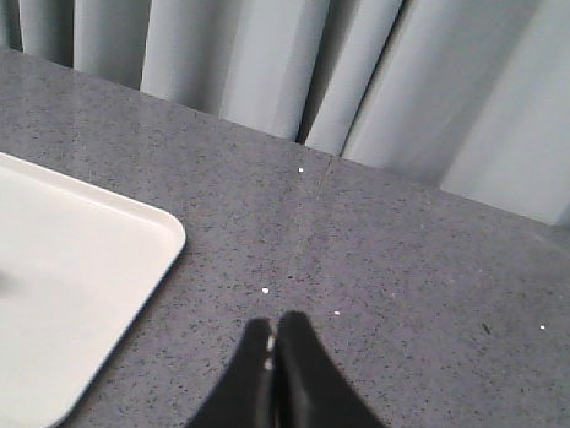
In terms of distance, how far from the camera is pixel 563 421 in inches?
17.23

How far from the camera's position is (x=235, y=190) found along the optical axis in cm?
56.6

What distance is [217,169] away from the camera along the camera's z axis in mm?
586

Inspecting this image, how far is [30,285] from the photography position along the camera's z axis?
419mm

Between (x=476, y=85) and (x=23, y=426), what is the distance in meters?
0.506

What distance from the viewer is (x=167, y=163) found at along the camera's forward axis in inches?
22.59

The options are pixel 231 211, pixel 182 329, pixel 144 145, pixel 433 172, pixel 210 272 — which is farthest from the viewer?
pixel 433 172

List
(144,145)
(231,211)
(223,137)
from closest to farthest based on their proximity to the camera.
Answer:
1. (231,211)
2. (144,145)
3. (223,137)

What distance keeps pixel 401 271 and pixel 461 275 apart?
58 millimetres

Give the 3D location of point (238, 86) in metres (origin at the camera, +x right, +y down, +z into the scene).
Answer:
(-0.051, -0.140, 0.660)

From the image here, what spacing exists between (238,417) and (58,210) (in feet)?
1.455

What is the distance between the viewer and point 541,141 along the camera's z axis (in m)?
0.615

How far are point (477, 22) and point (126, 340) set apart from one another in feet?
1.382

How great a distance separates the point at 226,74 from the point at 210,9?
73mm

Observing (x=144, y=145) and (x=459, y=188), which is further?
(x=459, y=188)

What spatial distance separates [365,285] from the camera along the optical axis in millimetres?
502

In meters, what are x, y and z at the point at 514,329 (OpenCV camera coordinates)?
(0.187, 0.094, 0.502)

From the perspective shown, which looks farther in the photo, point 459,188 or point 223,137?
point 459,188

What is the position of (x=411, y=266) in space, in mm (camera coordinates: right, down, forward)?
(111, 46, 536)

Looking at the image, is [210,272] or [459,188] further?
[459,188]

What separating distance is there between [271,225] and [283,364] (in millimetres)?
443

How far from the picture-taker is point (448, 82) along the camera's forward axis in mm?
607

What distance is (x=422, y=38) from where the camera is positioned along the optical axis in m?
0.565
